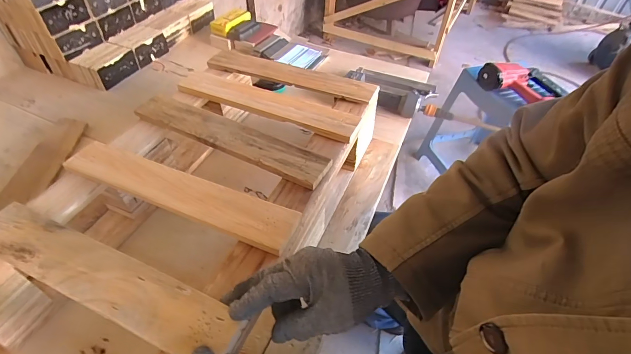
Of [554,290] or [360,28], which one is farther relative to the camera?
[360,28]

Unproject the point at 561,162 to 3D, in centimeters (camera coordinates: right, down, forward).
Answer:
(21.8, -1.3, 30.5)

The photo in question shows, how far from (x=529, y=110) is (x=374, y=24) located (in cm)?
213.5

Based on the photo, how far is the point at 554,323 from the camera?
201 mm

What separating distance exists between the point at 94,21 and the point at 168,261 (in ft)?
2.168

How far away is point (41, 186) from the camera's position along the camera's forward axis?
0.624 meters

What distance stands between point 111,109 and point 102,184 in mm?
381

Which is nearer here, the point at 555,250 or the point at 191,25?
the point at 555,250

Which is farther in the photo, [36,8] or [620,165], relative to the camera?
[36,8]

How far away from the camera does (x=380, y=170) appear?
0.660m

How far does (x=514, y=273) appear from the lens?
267 millimetres

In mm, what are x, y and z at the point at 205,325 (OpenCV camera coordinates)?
(-106, 143, 325)

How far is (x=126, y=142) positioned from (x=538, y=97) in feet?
4.035

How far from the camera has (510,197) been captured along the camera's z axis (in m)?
0.351

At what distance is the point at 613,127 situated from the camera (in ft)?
0.695

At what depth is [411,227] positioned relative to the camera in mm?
363

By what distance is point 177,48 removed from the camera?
968mm

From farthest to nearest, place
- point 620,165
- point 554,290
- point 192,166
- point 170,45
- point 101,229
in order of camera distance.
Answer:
point 170,45 → point 192,166 → point 101,229 → point 554,290 → point 620,165

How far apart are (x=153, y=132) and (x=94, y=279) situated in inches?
10.84

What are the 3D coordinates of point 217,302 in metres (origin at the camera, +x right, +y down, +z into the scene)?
(-0.099, 0.127, 0.340)

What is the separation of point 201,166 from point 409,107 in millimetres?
480

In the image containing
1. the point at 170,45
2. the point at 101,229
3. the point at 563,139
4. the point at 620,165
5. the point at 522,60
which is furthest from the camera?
the point at 522,60

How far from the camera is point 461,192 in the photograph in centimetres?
36.4
